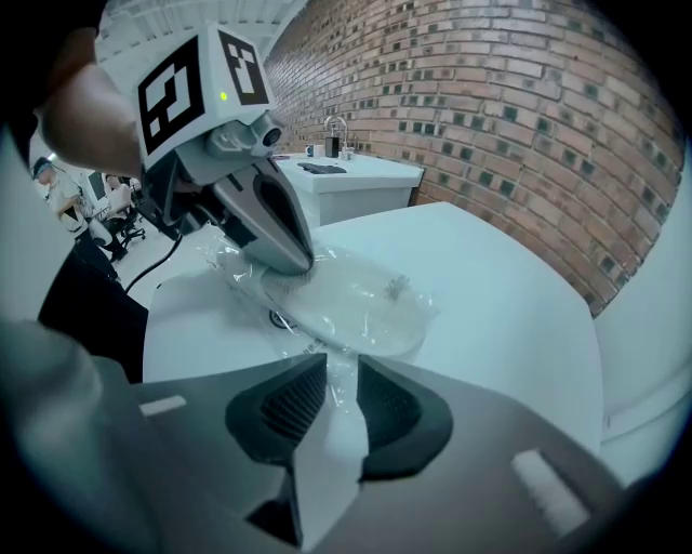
[request] Where along the depth axis is the spot at pixel (355, 374), counting from the camera (mm)?
[reply] Approx. 118 millimeters
[request] What's the depth of the spot at pixel (478, 235) in this frame (mm)?
[reply] Approx. 339 millimeters
[request] Taking the spot at pixel (238, 199) as the closer one, how much farther is the spot at pixel (290, 265) (mm)?
[reply] Approx. 50 millimeters
[request] Need to know the nearer one: the point at pixel (351, 317) or the spot at pixel (357, 198).
[reply] The point at pixel (351, 317)
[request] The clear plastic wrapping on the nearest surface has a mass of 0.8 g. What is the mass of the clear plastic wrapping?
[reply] 0.8 g
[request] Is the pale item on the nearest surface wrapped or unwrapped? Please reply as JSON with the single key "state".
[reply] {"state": "wrapped"}
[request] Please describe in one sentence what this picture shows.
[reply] A fisheye view shows a hand-held gripper with black-and-white square markers reaching toward a pale item in clear plastic on a white table, with another gripper's jaws in the foreground and a brick wall behind.
